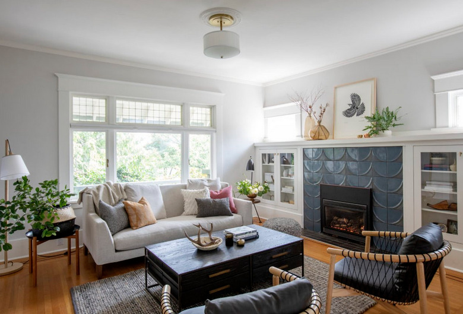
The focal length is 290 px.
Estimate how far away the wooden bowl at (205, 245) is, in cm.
248.3
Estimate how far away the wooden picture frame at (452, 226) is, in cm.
307.8
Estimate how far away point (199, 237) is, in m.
2.55
